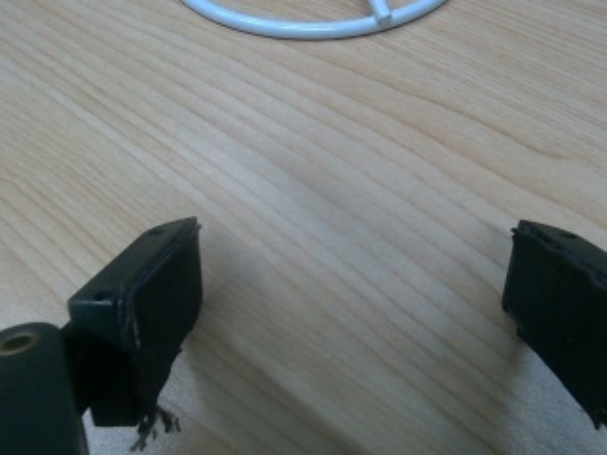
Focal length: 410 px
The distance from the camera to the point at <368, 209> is 11.8cm.
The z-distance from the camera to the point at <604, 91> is 13.3cm.
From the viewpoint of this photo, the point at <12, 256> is 11.7cm away.
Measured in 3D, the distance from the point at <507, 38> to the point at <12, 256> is 17.6cm.
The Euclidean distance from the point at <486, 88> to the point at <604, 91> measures 3.8cm.
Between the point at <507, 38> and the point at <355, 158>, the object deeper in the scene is the point at <507, 38>.
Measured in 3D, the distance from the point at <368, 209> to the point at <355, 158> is 1.8cm.
